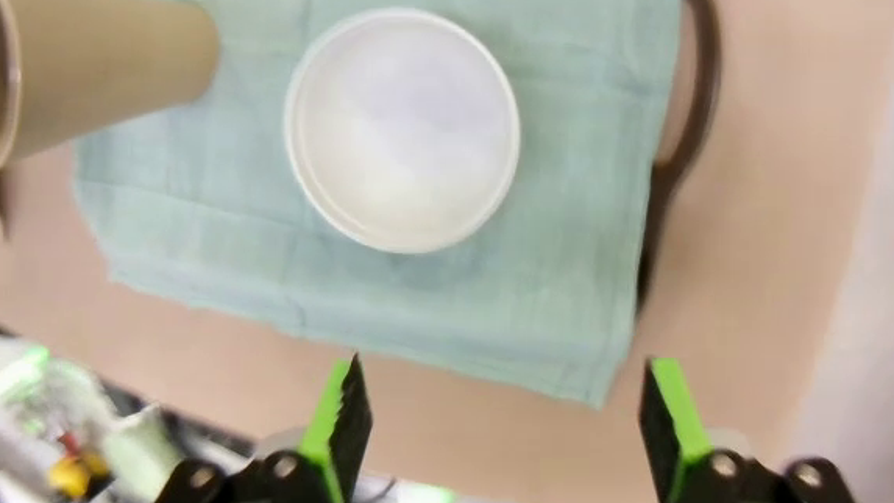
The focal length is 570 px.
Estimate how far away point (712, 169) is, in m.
0.293
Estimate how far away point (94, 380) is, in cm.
63.6
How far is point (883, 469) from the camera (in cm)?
129.1
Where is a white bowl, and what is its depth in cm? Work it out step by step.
Pixel: (401, 110)
Opposite edges: (401, 8), (401, 252)
Size in the image = 252 − 8 = 244 px
Actual size ≈ 11.8 cm
Depth = focal length × actual size ÷ size in the image = 570 × 11.8 ÷ 244 = 27.6 cm
